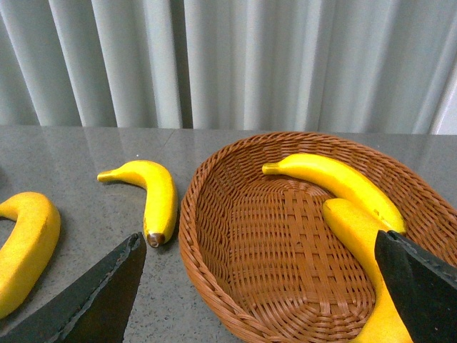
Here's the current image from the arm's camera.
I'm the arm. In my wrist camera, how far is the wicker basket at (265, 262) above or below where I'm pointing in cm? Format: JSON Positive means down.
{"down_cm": 14.7}
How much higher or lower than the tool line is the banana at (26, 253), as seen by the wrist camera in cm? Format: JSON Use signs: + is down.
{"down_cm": 12.6}
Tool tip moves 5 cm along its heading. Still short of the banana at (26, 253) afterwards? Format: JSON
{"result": true}
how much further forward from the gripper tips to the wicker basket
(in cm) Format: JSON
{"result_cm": 12.5}
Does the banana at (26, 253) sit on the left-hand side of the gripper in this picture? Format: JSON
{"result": true}
